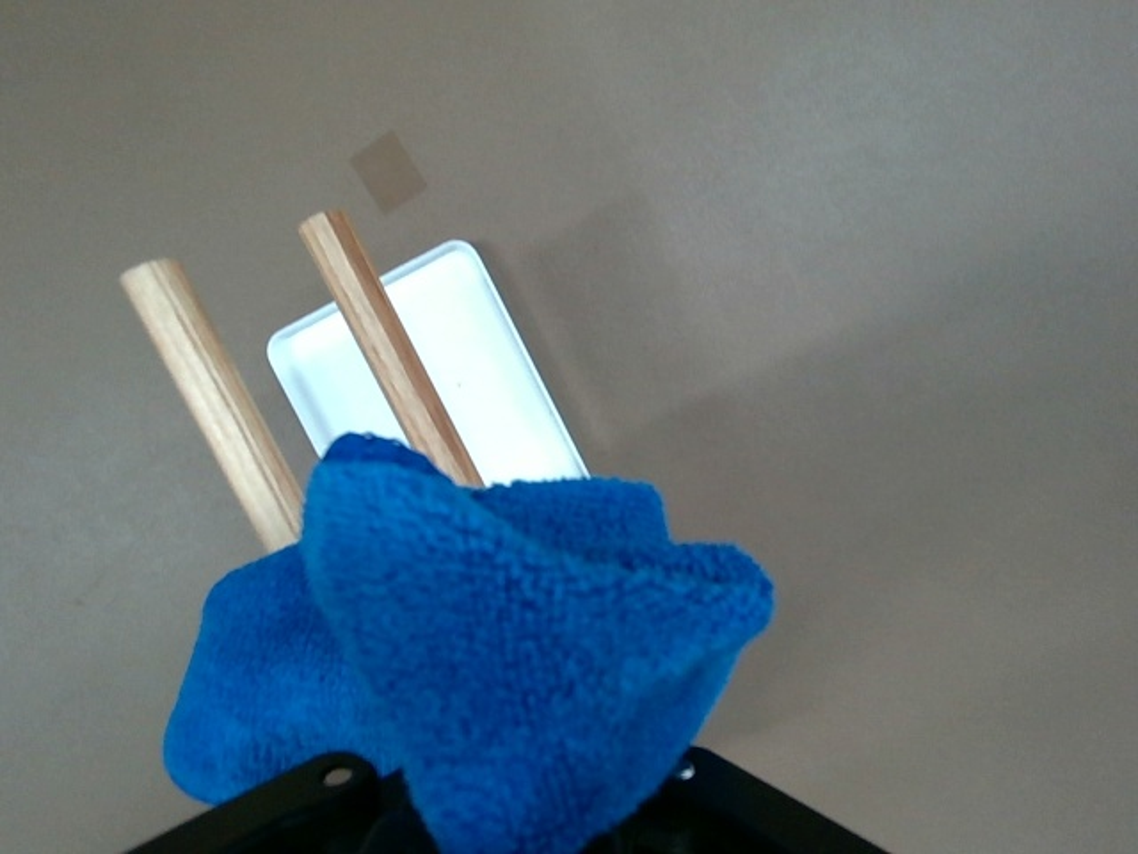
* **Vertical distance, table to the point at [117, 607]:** 0.00 m.
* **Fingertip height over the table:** 0.16 m.
